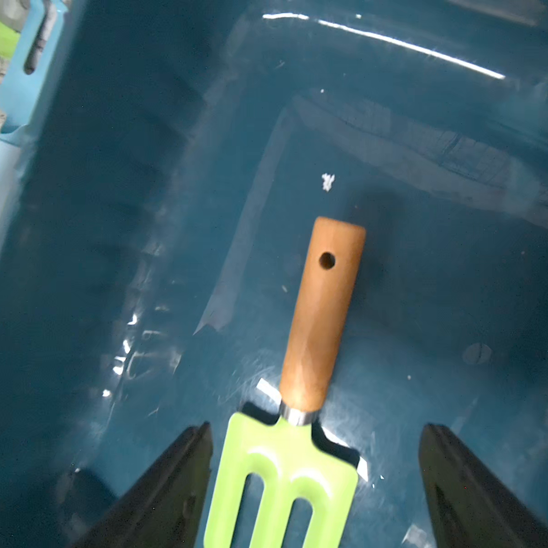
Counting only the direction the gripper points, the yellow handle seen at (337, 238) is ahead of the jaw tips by 0.057 m.
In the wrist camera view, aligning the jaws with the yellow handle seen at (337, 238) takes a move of 0.011 m to the right and 0.043 m up.
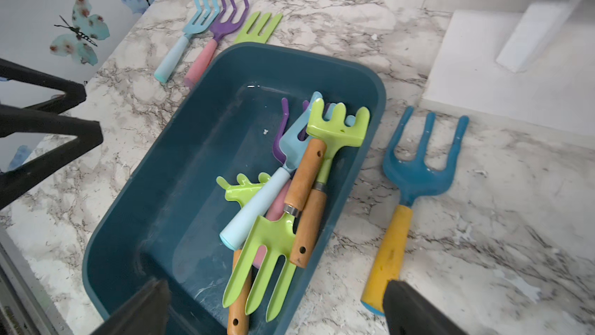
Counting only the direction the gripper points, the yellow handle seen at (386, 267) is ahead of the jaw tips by 0.099 m.
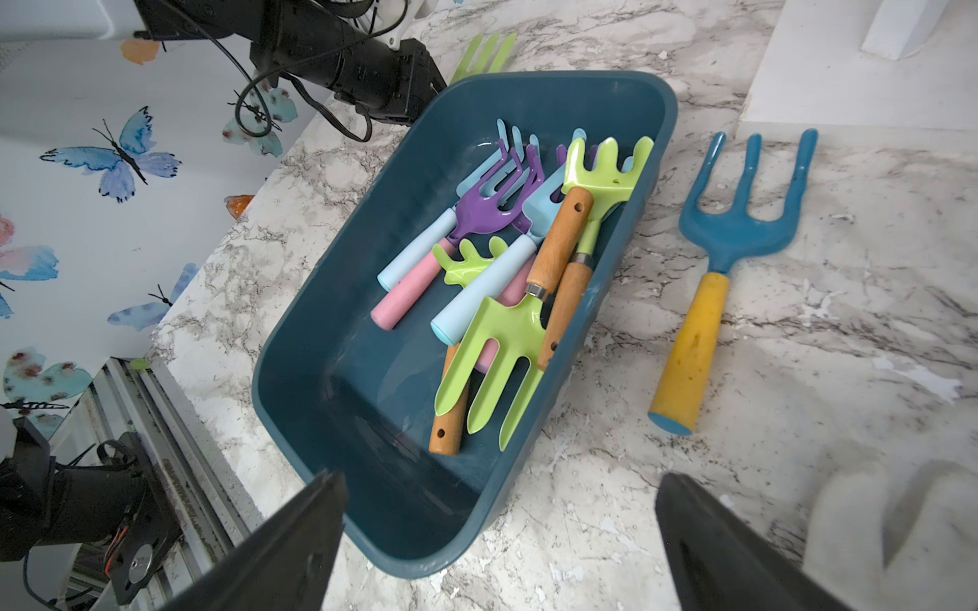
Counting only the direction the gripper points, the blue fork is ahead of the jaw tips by 0.171 m.
